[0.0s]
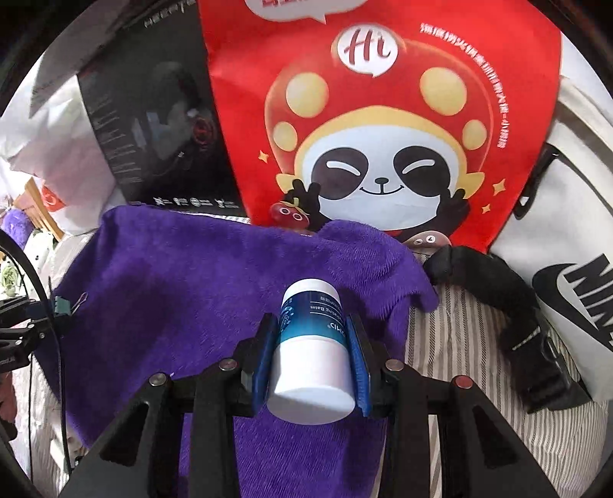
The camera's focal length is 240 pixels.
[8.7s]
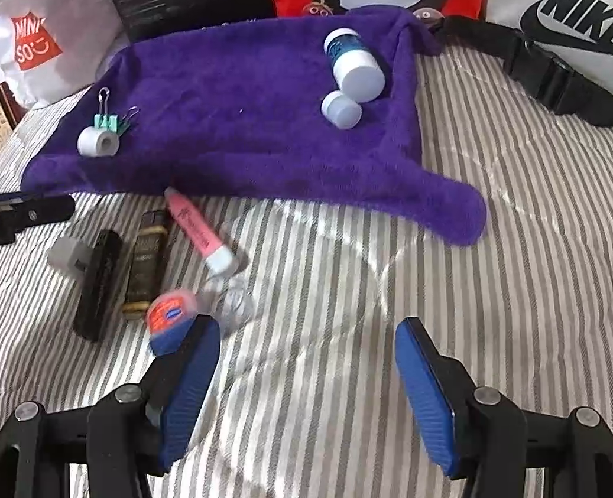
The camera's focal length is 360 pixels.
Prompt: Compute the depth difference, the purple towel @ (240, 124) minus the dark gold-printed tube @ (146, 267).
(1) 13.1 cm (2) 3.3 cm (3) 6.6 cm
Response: (3)

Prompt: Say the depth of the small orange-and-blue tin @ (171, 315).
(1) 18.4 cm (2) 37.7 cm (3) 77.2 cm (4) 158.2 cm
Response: (1)

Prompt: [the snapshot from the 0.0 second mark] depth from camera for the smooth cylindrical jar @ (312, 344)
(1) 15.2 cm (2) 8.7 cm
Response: (2)

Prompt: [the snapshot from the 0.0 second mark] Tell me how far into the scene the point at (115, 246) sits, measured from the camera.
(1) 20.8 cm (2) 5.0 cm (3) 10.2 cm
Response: (1)

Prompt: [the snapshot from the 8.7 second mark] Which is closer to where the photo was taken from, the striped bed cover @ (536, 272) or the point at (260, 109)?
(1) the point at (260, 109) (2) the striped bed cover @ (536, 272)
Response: (2)

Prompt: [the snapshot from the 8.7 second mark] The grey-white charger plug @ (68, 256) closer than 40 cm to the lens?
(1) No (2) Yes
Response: (2)

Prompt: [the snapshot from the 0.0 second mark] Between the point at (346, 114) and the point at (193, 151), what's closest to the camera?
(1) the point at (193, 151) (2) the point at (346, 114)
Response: (2)

